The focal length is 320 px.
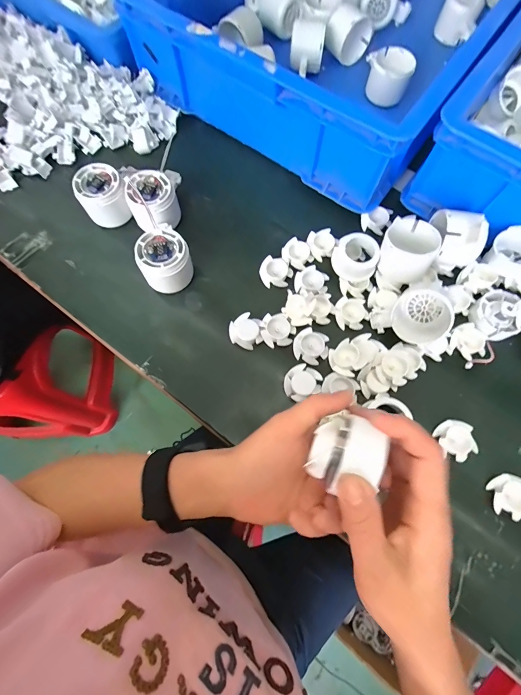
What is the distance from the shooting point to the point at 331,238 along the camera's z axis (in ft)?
1.366

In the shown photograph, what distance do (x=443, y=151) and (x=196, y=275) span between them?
312mm

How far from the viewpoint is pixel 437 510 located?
18.4 cm

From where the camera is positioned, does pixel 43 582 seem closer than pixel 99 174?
Yes

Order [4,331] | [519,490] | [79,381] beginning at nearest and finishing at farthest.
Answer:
[519,490] < [4,331] < [79,381]

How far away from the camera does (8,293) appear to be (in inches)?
19.70

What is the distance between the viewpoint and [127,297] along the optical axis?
0.440m

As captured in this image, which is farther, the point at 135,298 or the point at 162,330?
the point at 135,298

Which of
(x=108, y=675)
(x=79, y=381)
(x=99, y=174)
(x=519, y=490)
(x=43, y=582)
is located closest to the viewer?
(x=108, y=675)

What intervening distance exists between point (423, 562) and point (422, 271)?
0.294 m

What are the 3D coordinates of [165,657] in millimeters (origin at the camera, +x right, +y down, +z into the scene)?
(-55, 177, 181)

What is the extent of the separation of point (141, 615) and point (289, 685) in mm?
114

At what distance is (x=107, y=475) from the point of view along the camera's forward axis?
27.9 cm

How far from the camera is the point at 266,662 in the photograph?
0.222m

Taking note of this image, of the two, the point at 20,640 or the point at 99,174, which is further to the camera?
the point at 99,174

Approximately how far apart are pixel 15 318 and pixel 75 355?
0.576 metres

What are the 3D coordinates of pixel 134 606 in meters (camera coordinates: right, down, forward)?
(-0.075, 0.155, 0.191)

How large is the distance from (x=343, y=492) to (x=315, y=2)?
2.346 feet

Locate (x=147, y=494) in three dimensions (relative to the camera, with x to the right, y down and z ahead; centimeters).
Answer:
(-8.7, 11.3, 24.4)

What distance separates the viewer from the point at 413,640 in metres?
0.178

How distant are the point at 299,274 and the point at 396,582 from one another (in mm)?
311

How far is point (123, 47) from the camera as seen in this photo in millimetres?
446

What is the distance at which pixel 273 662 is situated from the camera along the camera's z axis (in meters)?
0.223
